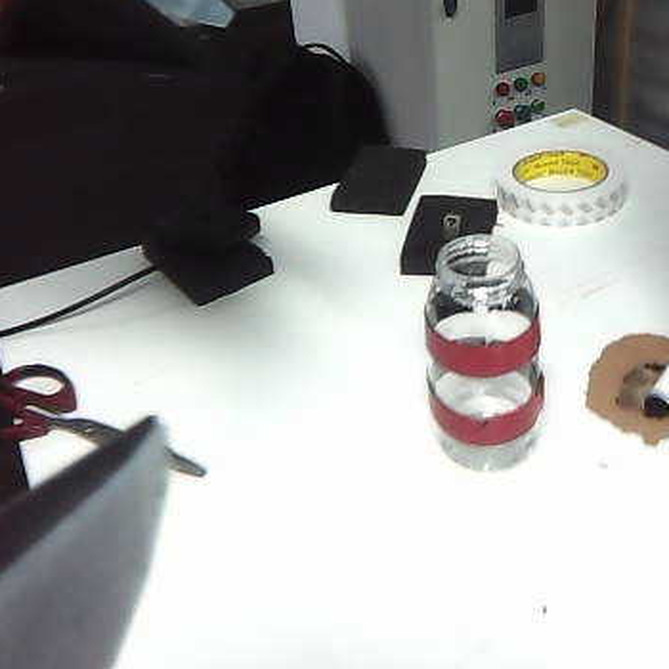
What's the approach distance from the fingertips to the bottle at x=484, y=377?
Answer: Roughly 11.0 inches ahead of the tips.
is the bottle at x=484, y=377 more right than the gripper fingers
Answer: yes
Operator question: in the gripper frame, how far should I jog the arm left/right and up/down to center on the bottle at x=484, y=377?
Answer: The gripper should go 1.8 inches right and 9.1 inches down.
